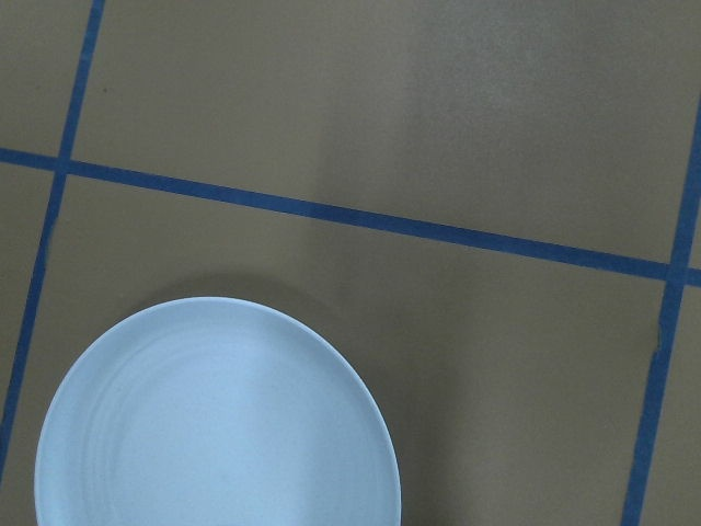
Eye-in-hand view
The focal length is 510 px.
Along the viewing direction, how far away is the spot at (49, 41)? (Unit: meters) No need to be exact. 0.36m
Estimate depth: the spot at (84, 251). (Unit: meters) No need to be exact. 0.35m
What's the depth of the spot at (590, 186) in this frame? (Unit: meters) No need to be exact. 0.30m
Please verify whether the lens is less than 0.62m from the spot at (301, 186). yes
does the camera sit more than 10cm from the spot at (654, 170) yes
